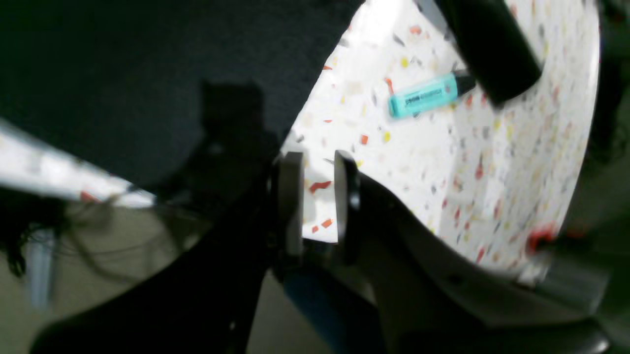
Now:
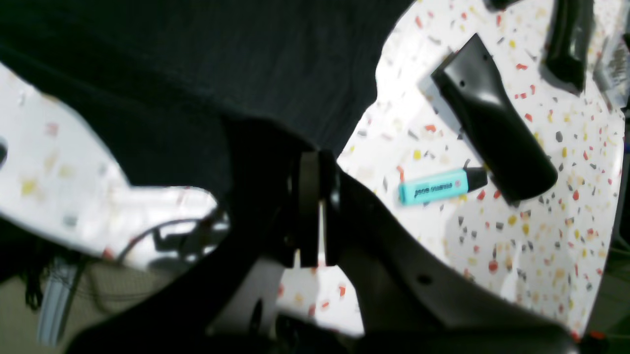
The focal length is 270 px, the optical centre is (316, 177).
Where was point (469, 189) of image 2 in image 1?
[458, 93]
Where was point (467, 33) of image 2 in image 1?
out of view
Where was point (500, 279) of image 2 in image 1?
[484, 184]
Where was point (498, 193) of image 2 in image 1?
[485, 96]
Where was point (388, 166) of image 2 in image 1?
[375, 78]
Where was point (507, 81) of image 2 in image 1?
out of view
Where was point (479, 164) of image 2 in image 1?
[466, 66]
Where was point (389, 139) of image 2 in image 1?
[374, 47]
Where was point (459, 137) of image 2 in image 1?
[446, 38]
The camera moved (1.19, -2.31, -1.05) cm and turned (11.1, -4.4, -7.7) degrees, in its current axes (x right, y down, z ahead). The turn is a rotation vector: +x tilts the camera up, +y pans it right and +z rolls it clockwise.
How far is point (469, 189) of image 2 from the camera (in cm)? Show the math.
Match in image 1: (458, 93)
Lens distortion: small
Without the rotation = (458, 93) rotated by (-11.1, 4.4, 7.7) degrees = (487, 166)
Shift in y = 166 - 189 = -23 px
Pixels from centre = 166 - 177 = -11 px
Depth = (focal length × move down - pixels from centre × move ahead) / shift = (270 × (-2.31) - (-11) × (-1.05)) / (-23) = (-623.7 - 11.55) / (-23) = -635.25 / (-23) = 27.6 cm
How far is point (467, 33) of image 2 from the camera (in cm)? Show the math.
Match in image 1: out of view, so can't triangulate
Depth ≈ 29.0 cm
